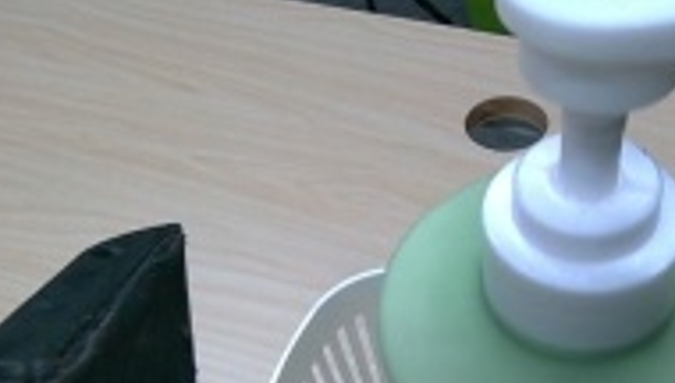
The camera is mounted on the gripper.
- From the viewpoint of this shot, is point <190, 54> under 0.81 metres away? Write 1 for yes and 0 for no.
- 1
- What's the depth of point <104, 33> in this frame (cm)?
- 59.8 centimetres
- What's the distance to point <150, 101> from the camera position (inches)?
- 20.9 inches
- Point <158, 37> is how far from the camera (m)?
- 0.585 metres
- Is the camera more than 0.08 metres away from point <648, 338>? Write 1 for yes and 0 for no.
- 1
